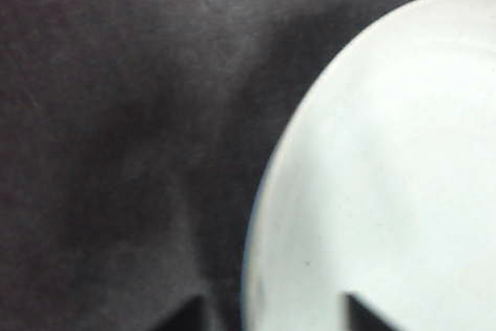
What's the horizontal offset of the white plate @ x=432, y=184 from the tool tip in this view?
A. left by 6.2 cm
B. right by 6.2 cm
B
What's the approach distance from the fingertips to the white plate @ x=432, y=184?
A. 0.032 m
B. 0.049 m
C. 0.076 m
C
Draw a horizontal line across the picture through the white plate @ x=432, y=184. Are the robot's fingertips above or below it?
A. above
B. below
B
